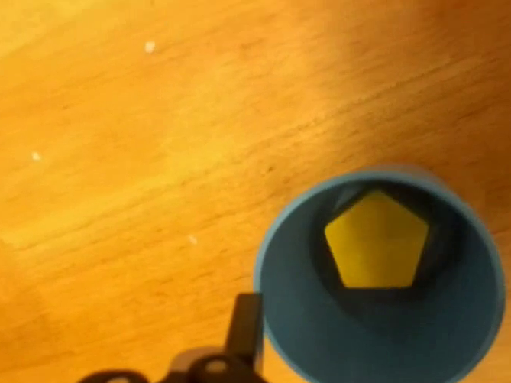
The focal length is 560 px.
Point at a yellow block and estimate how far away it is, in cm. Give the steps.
Pixel: (376, 241)
Opposite edges: (376, 190), (376, 287)
Apparent size = 287 - 190 = 97 px
Physical size ≈ 4.1 cm
Distance from the camera = focal length * physical size / apparent size = 560 * 4.1 / 97 = 23.7 cm
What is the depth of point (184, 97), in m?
0.252
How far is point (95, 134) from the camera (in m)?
0.269
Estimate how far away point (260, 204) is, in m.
0.261
